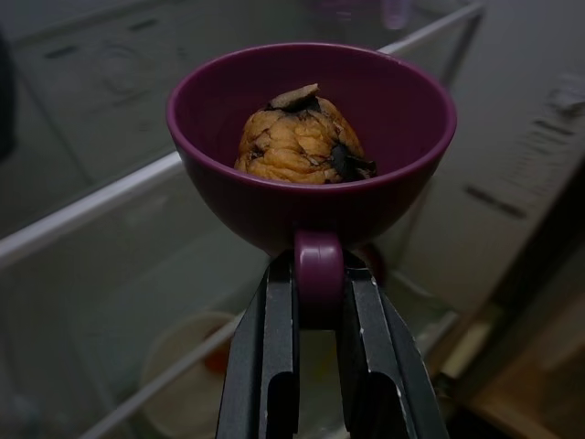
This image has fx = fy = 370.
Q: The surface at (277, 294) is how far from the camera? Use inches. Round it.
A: 3 inches
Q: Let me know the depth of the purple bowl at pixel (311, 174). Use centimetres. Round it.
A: 13 centimetres
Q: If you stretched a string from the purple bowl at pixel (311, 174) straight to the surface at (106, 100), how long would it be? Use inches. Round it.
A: 14 inches
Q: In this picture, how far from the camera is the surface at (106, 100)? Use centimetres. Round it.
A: 39 centimetres
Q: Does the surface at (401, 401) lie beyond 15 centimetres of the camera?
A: no
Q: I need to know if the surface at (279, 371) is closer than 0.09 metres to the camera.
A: yes
